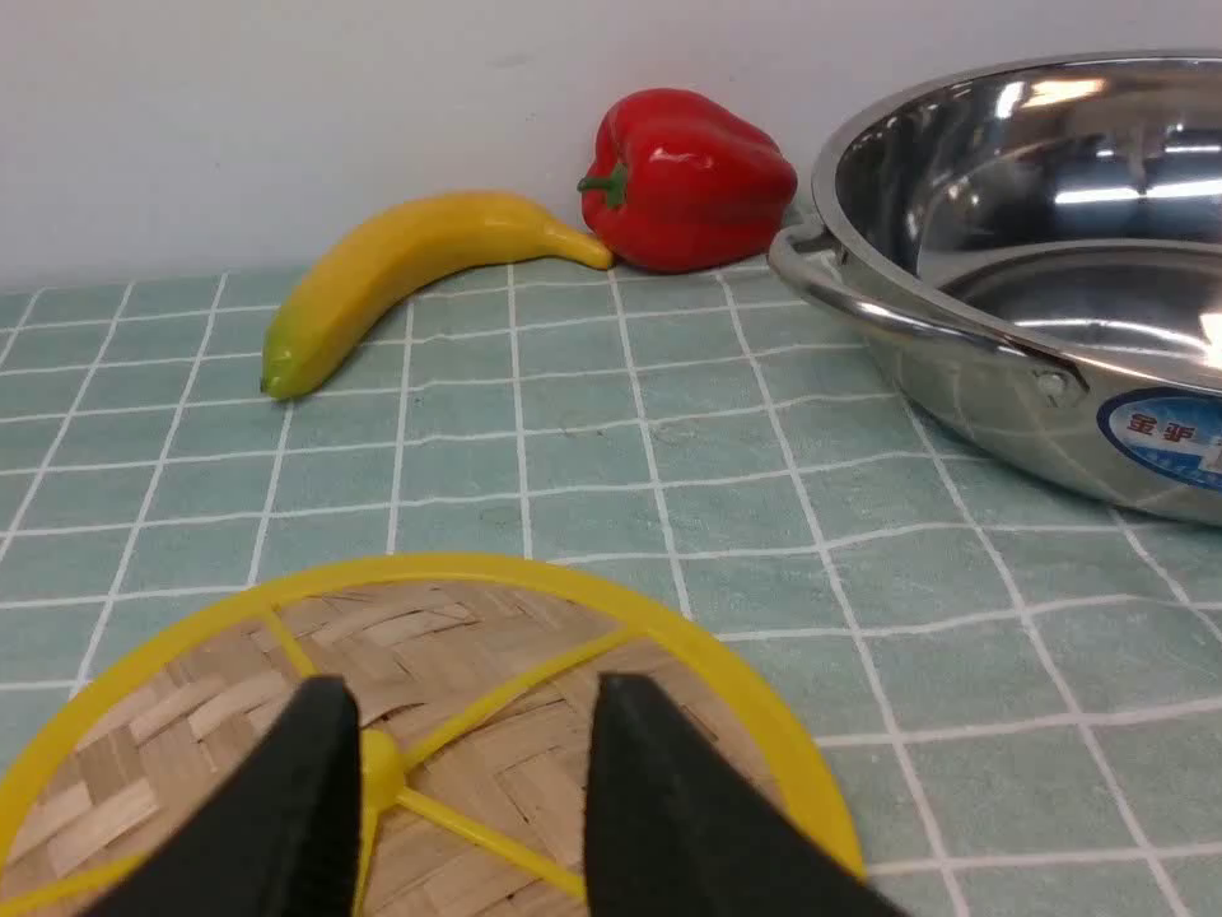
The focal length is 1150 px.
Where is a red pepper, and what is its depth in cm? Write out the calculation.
Position in the image: (690, 176)
Edges: (644, 267), (723, 109)
Size in pixels = sqrt((723 - 644)^2 + (267 - 109)^2) = 177 px
True size ≈ 7.6 cm
Depth = focal length * true size / size in pixels = 1150 * 7.6 / 177 = 49.4 cm
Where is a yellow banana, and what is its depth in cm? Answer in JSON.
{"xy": [447, 233], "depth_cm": 53.2}
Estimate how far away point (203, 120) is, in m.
0.540
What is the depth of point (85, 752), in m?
0.309
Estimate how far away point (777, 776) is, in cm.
28.2
